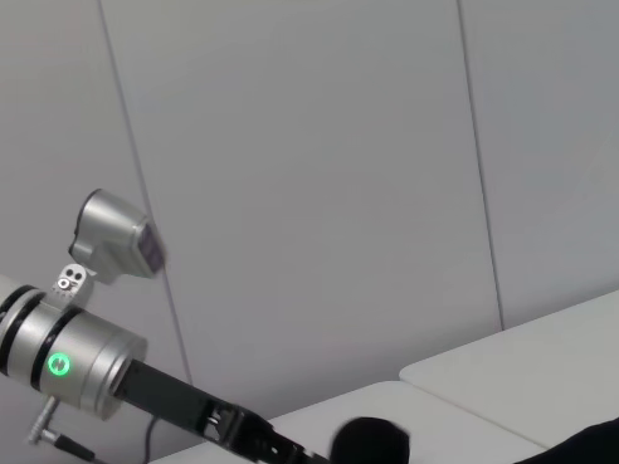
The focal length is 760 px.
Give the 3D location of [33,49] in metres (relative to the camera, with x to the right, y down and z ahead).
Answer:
(-0.261, -0.172, 0.741)

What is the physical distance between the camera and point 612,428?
24.90 inches

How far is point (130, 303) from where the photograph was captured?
2.650 feet

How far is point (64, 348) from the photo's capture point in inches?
18.88

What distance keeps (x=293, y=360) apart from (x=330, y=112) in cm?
28.5

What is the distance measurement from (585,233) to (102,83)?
0.622 meters

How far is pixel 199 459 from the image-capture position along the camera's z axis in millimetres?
745

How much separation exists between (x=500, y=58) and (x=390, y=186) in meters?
0.202

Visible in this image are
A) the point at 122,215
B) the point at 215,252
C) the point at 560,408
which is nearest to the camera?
the point at 122,215

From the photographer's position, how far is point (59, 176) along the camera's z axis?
2.516 ft

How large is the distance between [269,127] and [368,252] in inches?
7.32

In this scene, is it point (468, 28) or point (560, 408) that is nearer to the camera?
point (560, 408)

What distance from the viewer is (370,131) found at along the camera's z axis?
866 mm

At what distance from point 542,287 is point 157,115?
0.529 meters

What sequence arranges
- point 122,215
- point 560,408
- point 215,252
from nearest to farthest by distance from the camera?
1. point 122,215
2. point 560,408
3. point 215,252

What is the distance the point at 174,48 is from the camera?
78.3 cm

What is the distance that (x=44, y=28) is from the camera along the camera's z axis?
2.433 feet

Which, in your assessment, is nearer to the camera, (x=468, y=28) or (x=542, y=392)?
(x=542, y=392)

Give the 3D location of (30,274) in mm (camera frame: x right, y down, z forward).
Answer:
(-278, 43, 772)

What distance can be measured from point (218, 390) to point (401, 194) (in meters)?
0.308

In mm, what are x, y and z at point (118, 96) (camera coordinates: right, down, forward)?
(-189, -135, 773)

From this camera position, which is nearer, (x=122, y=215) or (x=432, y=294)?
(x=122, y=215)

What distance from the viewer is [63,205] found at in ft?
2.533
